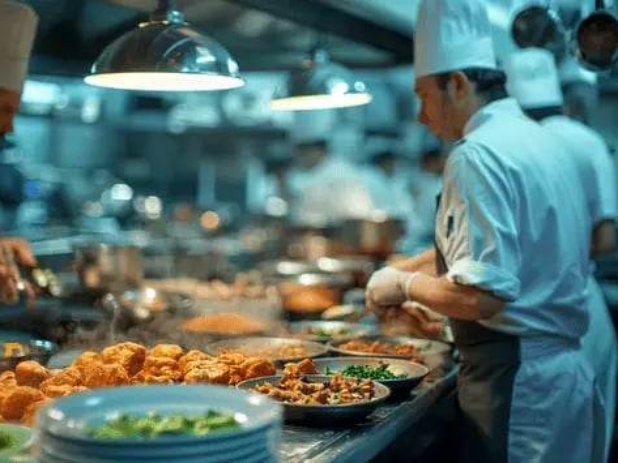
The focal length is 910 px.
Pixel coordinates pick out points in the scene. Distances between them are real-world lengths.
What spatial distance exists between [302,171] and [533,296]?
709 centimetres

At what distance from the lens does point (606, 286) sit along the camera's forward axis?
5594 millimetres

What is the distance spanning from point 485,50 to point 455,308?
0.93 meters

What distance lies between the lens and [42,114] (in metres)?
7.31

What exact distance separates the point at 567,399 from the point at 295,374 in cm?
104

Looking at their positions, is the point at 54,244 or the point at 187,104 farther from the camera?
the point at 187,104

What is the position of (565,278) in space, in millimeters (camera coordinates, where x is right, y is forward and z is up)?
(858, 3081, -158)

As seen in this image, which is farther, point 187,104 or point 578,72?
point 187,104

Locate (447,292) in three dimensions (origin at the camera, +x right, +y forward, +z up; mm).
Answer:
(438, 2898, -194)

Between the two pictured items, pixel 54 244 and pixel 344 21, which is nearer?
pixel 344 21

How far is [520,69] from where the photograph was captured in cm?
514

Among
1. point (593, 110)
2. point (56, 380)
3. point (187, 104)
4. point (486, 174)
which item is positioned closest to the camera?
point (56, 380)

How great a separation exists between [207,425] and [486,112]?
5.88 feet

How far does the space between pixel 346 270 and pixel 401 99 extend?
6264 mm

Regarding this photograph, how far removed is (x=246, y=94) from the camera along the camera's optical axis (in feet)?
34.0

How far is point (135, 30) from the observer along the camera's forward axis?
278cm

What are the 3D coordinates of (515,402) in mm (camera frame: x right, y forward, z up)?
(683, 3036, -566)

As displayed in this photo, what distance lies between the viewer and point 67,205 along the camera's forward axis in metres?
9.01

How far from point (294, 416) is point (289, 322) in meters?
1.82

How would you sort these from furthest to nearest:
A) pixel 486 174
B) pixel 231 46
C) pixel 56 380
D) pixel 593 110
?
pixel 593 110 > pixel 231 46 > pixel 486 174 > pixel 56 380

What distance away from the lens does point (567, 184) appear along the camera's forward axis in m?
3.15

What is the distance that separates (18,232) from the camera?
257 inches

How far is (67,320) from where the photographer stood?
360 cm
